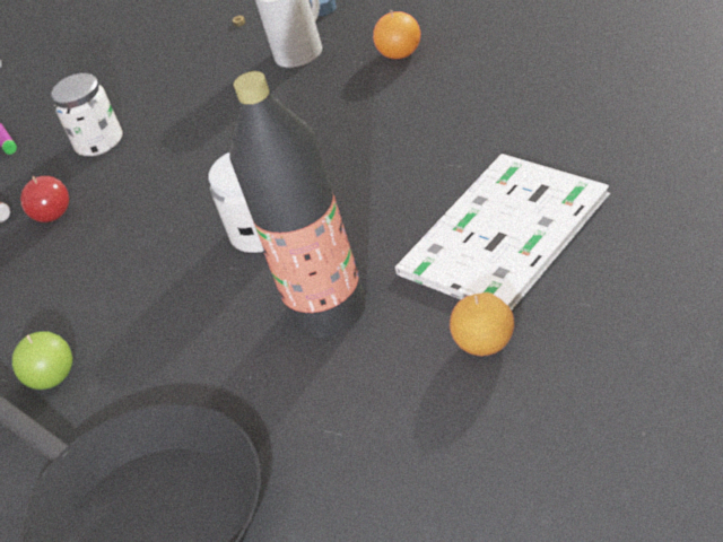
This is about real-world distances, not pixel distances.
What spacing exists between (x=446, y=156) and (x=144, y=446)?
529 mm

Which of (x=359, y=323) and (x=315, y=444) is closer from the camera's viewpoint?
(x=315, y=444)

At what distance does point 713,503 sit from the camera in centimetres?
105.2

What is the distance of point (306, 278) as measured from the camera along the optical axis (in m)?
1.248

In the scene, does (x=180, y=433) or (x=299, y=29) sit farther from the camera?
(x=299, y=29)

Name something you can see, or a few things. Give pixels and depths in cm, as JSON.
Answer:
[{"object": "jar", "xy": [86, 114], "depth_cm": 161.5}, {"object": "book", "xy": [503, 230], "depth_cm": 134.9}, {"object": "bottle", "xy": [294, 212], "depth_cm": 118.8}]

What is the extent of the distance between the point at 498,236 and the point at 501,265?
0.048 metres

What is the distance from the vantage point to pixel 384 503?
1.130m

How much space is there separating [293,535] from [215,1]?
3.446ft

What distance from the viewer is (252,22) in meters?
1.836

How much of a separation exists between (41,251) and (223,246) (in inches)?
9.98

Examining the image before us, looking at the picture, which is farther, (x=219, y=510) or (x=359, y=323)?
(x=359, y=323)

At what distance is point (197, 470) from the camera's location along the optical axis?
1206 millimetres

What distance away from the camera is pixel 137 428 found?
1230 mm

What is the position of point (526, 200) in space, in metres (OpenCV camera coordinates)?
(0.191, -0.081, 1.378)

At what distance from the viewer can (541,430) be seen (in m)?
1.150

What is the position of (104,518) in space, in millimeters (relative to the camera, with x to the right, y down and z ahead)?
(-255, 246, 1187)

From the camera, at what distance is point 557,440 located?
3.732 ft
